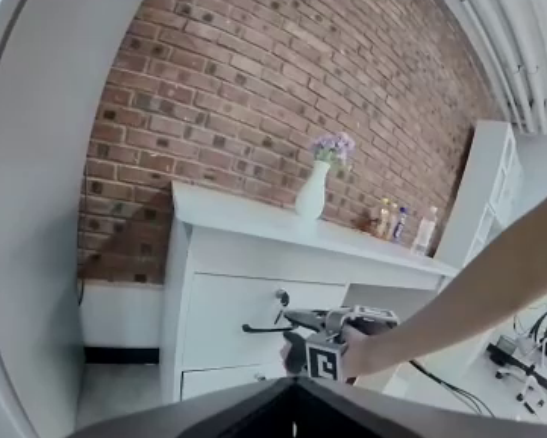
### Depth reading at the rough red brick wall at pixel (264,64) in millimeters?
809

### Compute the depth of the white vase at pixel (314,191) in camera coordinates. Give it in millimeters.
810

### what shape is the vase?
Rounded body with a narrower neck

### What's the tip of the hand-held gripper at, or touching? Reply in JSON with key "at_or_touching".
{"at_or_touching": "black drawer handle"}

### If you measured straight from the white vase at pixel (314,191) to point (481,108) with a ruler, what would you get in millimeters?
2025

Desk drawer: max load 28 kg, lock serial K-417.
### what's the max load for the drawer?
The drawer's max load is 28 kg.

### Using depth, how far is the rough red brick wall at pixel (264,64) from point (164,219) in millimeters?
660

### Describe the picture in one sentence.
A person's arm reaches in with a hand-held gripper toward a white desk with drawers, which has a vase of purple flowers and some small bottles on top and stands against a brick wall.

